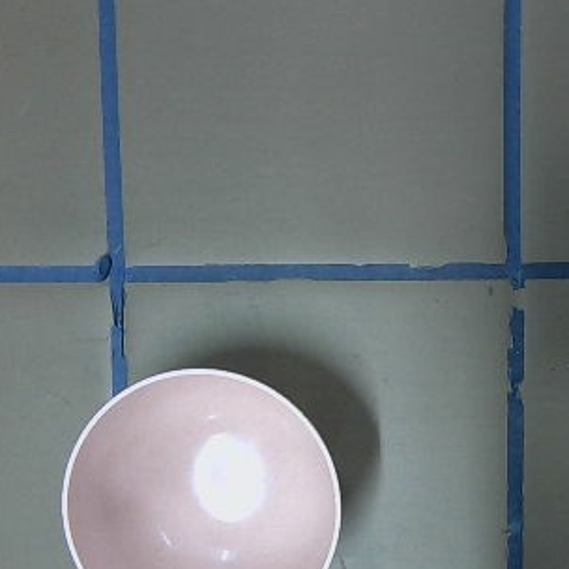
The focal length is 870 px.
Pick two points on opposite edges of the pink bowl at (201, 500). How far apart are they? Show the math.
True size ≈ 14.6 cm
Edges: (64, 496), (339, 514)
Size in the image = sqrt((339 - 64)^2 + (514 - 496)^2) = 276 px
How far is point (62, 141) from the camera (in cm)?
51.8
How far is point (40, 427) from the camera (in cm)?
53.2
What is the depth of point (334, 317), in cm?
52.2
